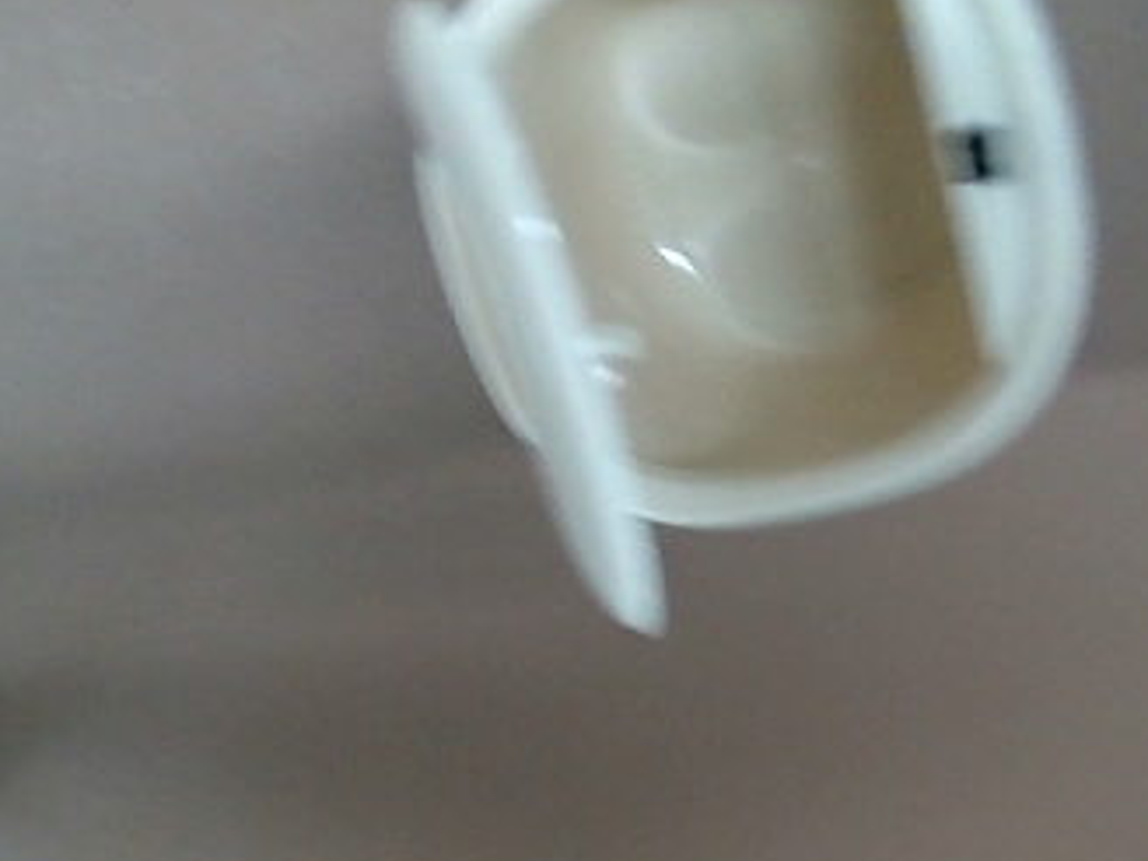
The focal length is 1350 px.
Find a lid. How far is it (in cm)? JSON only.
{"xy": [509, 264], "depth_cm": 28.5}
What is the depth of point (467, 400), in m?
0.461
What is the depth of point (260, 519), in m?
0.502
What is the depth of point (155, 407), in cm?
49.2
